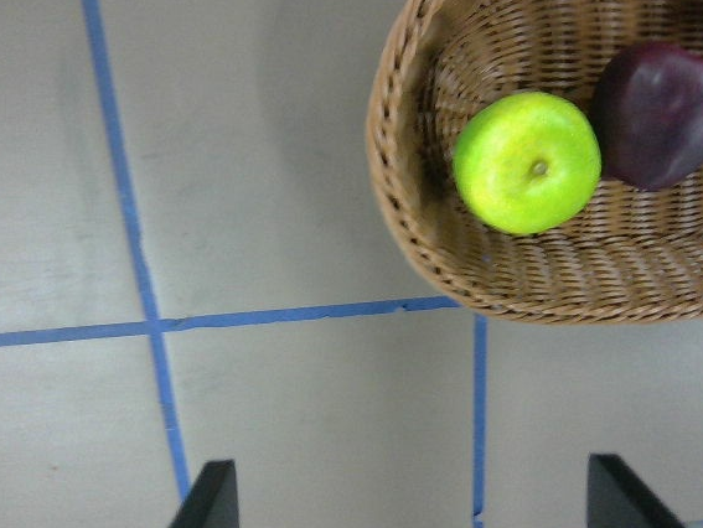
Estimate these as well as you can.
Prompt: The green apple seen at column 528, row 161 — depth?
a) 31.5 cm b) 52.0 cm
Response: a) 31.5 cm

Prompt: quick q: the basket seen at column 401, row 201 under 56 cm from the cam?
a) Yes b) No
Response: a) Yes

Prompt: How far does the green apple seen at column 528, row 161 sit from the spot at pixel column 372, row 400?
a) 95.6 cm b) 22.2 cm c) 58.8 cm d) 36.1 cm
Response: b) 22.2 cm

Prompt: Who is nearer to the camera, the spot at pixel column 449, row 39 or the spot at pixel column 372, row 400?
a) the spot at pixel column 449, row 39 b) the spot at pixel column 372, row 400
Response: a) the spot at pixel column 449, row 39

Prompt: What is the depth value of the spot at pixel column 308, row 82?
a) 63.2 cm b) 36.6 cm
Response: b) 36.6 cm

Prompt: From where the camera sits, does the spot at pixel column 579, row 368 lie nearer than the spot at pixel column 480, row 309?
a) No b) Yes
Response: a) No

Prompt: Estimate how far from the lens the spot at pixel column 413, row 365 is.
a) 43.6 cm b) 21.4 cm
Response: a) 43.6 cm

